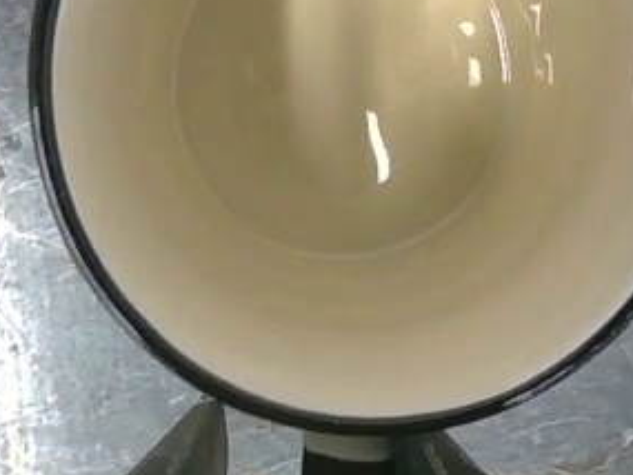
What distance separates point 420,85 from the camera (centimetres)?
Point 420,85 appears at a camera distance of 17.2 cm.

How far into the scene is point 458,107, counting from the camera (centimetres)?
From where the picture was taken, point 458,107 is about 17.2 cm away.

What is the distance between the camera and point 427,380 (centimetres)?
Point 427,380 lies at roughly 12.1 cm from the camera.

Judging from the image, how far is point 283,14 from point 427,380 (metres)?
The real-world distance between point 283,14 and point 427,380 is approximately 0.081 m.

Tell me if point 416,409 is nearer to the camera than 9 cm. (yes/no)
No

